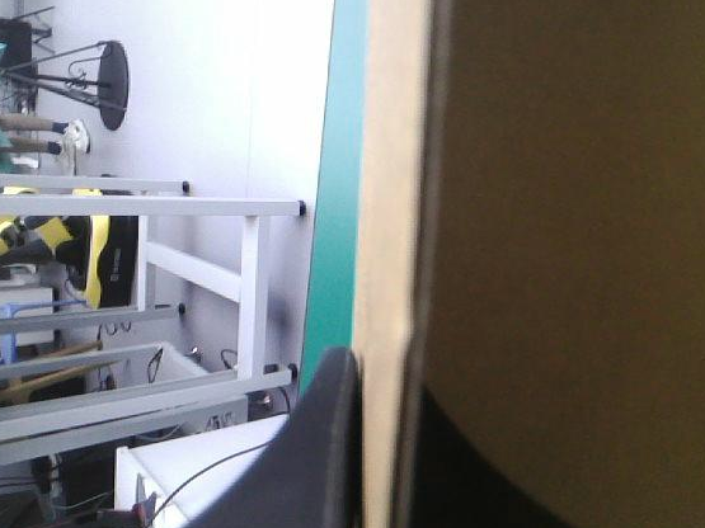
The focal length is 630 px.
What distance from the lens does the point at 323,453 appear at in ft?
0.27

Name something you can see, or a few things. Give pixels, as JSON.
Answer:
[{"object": "box", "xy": [595, 208]}]

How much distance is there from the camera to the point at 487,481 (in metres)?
0.07

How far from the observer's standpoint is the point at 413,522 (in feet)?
0.22

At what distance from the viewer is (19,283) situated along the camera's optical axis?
3400 mm

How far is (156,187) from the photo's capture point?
8.404ft

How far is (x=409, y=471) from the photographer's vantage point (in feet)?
0.25

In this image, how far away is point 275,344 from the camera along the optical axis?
2.05 metres

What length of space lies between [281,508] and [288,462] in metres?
0.01

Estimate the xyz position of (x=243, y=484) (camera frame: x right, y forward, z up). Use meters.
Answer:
(-0.013, 0.075, -0.026)

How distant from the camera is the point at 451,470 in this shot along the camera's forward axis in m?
0.08

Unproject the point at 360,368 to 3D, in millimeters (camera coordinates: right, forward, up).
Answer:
(1, 108, -18)
